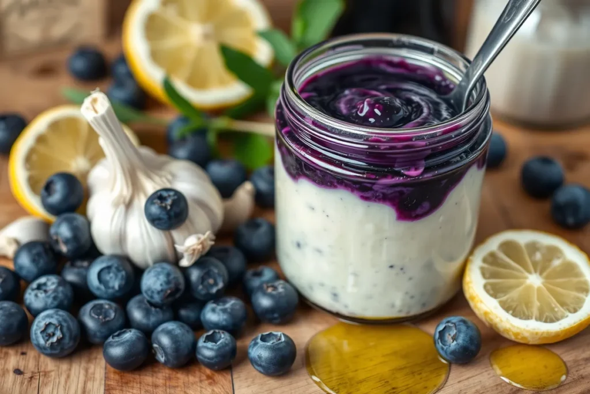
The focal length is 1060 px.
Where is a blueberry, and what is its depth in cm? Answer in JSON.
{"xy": [55, 333], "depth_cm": 34.0}
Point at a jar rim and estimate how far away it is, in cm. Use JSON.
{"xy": [391, 38], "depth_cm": 36.2}
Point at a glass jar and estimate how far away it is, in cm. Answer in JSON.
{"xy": [376, 190], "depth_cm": 32.3}
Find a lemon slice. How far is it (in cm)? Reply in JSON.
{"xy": [53, 153], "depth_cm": 39.9}
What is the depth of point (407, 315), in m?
0.358
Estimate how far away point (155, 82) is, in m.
0.446
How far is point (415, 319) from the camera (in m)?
0.362
